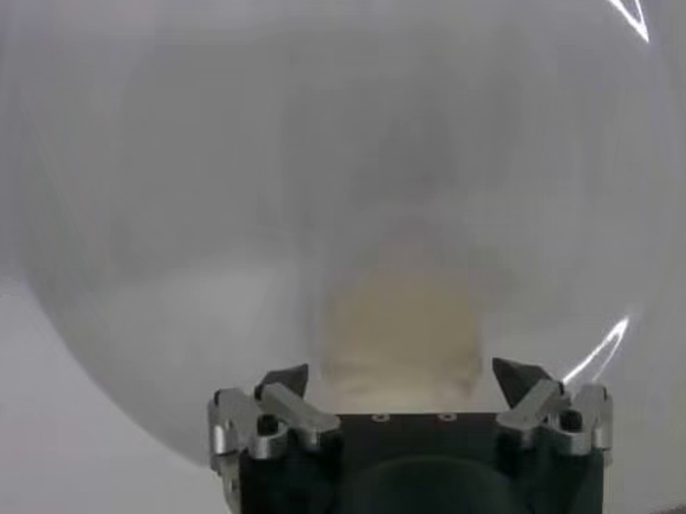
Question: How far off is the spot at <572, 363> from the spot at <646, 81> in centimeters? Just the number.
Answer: 16.0

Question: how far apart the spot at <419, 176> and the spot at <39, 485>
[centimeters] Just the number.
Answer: 23.0

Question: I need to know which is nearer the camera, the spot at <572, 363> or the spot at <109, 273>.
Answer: spot at <109, 273>

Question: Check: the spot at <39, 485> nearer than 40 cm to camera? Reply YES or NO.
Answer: YES

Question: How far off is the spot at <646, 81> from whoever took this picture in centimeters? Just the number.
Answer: 23.6

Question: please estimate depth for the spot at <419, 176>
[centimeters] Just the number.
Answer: 23.0

